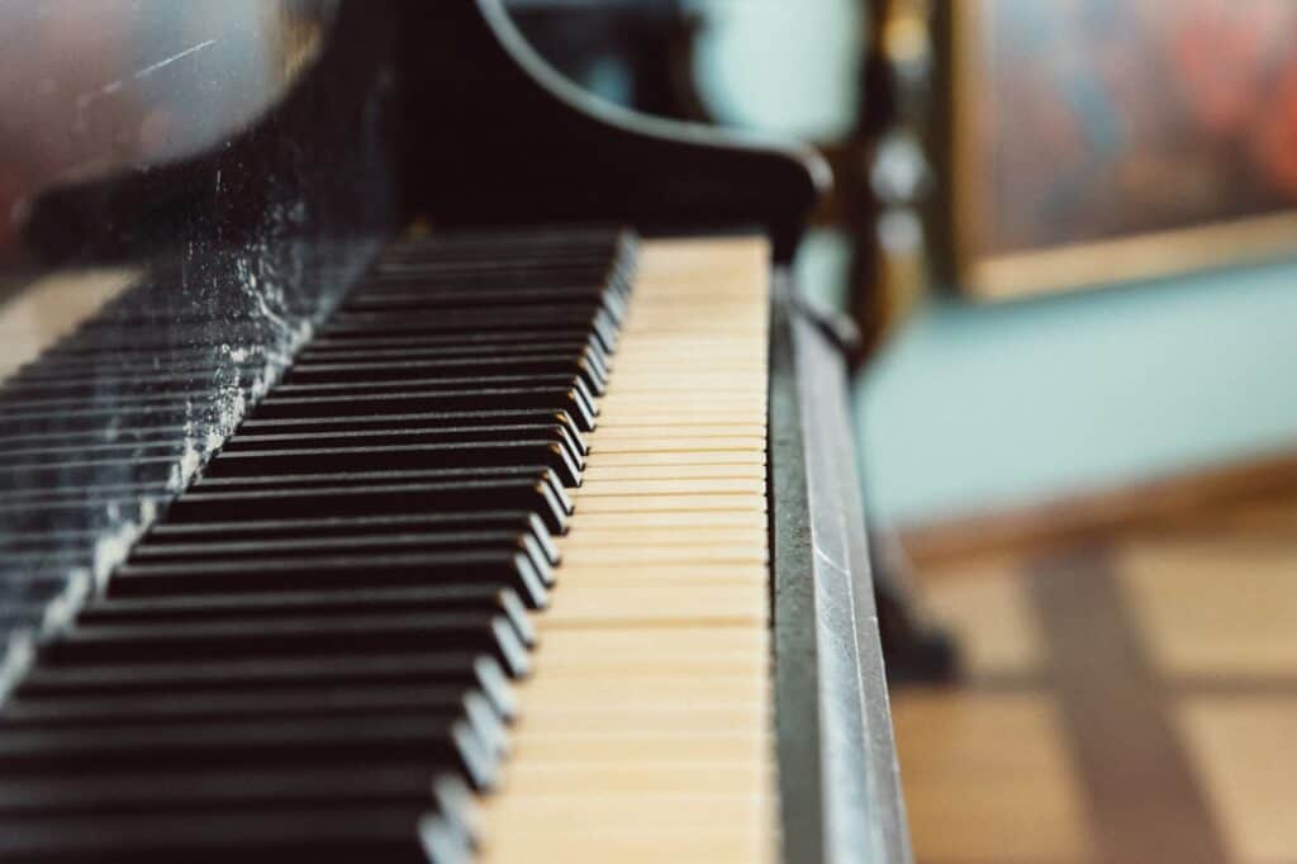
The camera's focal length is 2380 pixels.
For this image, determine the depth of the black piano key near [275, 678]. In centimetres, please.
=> approximately 43.7 centimetres
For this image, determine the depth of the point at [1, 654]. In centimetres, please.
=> approximately 43.6 centimetres
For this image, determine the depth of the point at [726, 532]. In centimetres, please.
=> approximately 49.3 centimetres
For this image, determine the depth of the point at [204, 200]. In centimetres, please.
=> approximately 52.0 centimetres
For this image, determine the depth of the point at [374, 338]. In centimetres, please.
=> approximately 57.1 centimetres
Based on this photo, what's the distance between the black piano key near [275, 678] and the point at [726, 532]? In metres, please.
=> approximately 0.104 metres
